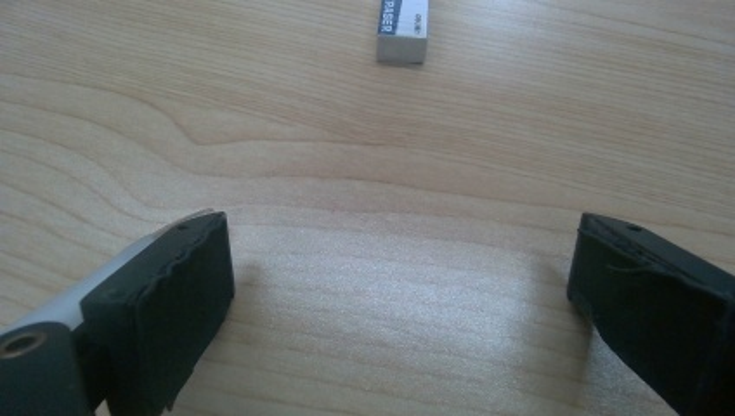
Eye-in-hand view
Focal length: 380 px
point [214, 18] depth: 15.1 cm
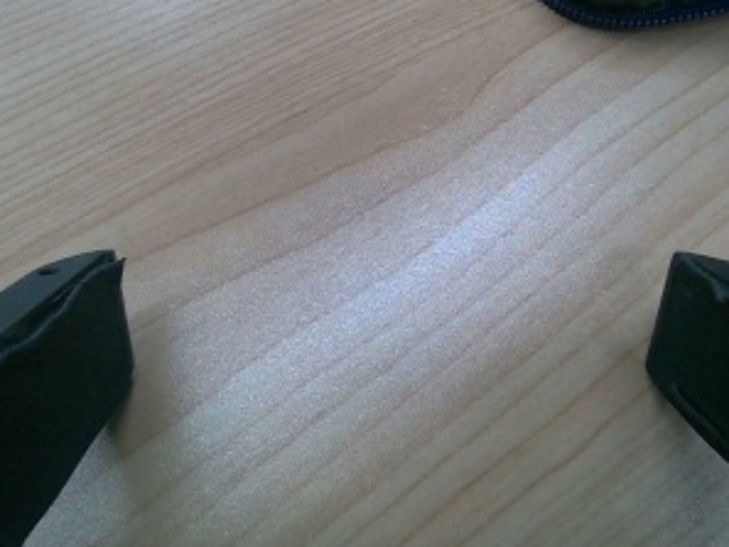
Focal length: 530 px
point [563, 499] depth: 8.9 cm
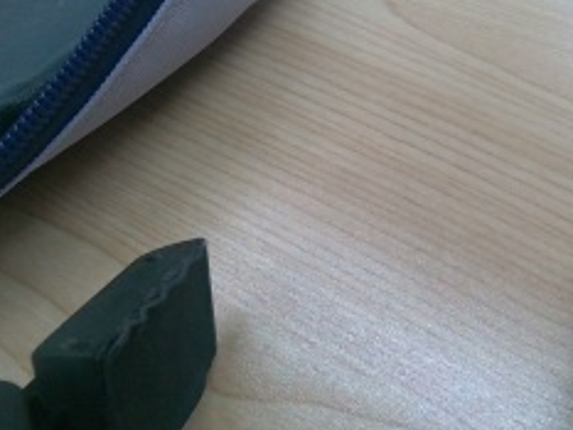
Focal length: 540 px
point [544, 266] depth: 10.2 cm
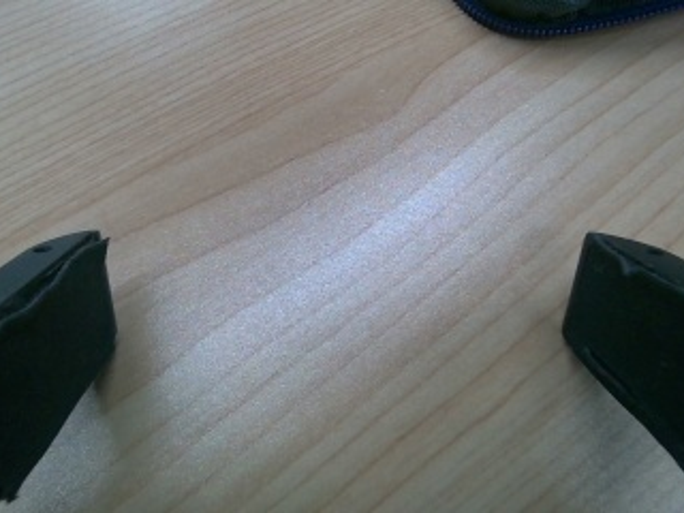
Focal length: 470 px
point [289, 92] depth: 12.0 cm
